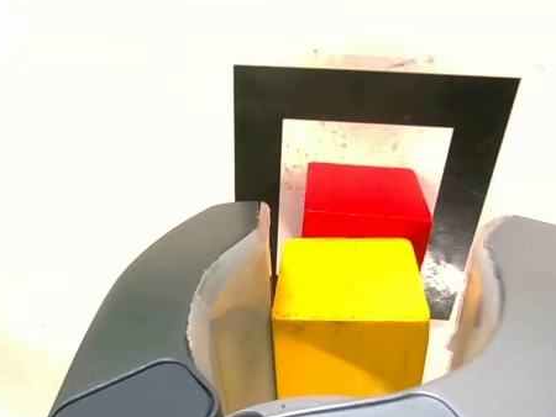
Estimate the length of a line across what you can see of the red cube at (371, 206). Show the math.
Actual size ≈ 4.1 cm
Endpoints: (305, 190), (431, 221)
Apparent size = √((431 - 305)² + (221 - 190)²) = 130 px
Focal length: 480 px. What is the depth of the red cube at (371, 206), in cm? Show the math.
Distance from the camera = focal length · actual size / apparent size = 480 · 4.1 / 130 = 15.1 cm
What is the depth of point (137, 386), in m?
0.071
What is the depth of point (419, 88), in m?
0.156
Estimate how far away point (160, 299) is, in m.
0.085
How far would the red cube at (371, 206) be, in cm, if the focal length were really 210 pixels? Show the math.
Distance from the camera = focal length · actual size / apparent size = 210 · 4.1 / 130 = 6.6 cm
